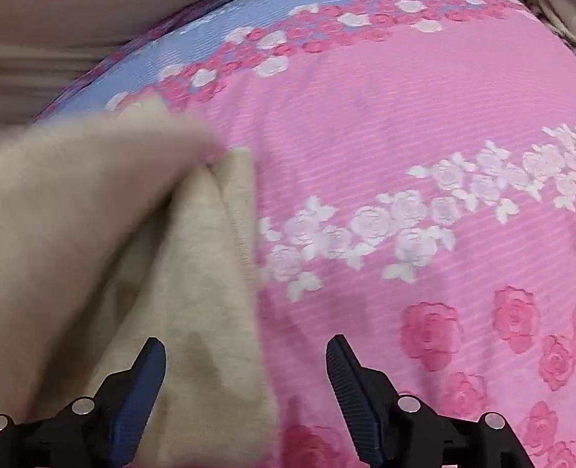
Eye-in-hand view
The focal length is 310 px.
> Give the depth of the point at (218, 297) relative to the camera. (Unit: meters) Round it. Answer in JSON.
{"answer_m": 0.15}
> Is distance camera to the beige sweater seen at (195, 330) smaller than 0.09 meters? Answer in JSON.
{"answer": false}
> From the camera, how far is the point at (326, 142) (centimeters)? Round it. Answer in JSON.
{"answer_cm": 23}
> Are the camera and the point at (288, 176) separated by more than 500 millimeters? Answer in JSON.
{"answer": false}
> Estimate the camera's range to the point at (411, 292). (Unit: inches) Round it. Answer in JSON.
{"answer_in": 7}
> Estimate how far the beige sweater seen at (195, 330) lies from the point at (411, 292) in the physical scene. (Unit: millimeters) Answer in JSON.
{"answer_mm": 120}
